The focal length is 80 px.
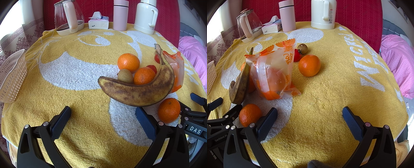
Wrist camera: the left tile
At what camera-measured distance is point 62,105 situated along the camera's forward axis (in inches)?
4.42

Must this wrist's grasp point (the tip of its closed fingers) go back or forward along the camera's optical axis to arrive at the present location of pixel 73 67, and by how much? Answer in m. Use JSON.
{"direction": "forward", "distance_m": 0.028}

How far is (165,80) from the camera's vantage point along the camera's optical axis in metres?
0.08

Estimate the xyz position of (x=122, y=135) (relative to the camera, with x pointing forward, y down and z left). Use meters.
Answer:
(0.086, 0.065, -0.027)

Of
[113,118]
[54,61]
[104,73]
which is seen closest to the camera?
[113,118]

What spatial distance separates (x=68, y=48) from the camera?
206mm

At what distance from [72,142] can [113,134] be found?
55 millimetres

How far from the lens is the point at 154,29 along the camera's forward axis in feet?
1.94

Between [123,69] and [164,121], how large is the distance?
106mm

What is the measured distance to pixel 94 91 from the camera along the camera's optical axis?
12.7 centimetres

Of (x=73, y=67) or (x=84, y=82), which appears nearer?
(x=84, y=82)

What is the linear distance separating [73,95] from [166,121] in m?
0.15

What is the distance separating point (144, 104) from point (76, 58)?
0.554ft

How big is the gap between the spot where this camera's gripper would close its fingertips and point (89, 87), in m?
0.04

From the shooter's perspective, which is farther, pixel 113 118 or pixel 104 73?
pixel 104 73

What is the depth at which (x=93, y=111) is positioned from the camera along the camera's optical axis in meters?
0.11

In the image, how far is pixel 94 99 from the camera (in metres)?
0.12

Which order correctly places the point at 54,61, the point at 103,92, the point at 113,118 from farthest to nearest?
the point at 54,61, the point at 103,92, the point at 113,118

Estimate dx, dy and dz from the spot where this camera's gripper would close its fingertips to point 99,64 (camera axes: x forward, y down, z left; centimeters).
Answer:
(3.2, -7.6, 0.6)

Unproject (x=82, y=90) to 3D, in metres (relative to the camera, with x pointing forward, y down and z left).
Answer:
(0.129, 0.009, 0.034)

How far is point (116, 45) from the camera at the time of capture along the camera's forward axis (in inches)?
8.21

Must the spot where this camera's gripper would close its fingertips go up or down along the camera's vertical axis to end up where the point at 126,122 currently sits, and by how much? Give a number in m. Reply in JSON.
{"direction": "down", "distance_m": 0.018}

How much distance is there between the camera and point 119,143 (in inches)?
3.10

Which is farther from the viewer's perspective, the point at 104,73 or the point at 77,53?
the point at 77,53

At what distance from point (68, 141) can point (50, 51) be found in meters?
0.26

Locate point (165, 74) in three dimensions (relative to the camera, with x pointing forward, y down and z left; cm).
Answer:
(8.1, -1.3, -8.3)

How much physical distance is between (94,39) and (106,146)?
10.55 inches
